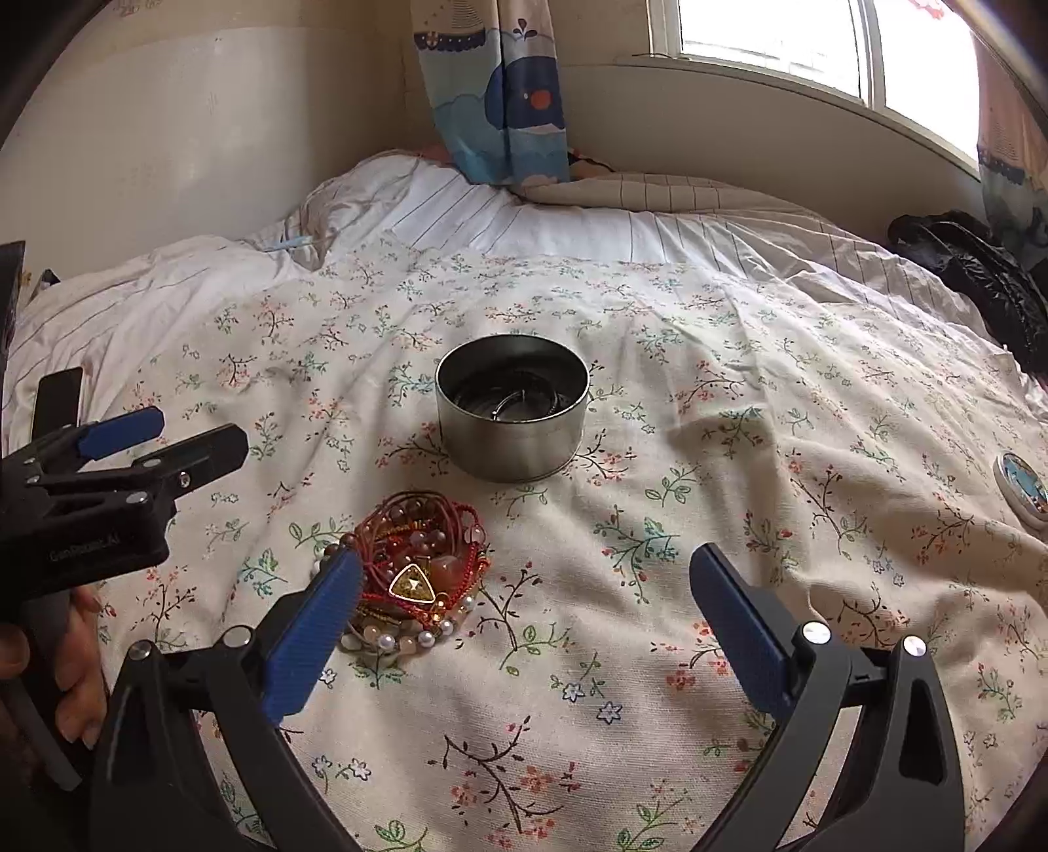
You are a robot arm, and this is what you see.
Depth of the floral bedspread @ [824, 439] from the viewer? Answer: around 22.4cm
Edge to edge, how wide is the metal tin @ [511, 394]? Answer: around 8.9cm
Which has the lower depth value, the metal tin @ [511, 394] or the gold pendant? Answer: the gold pendant
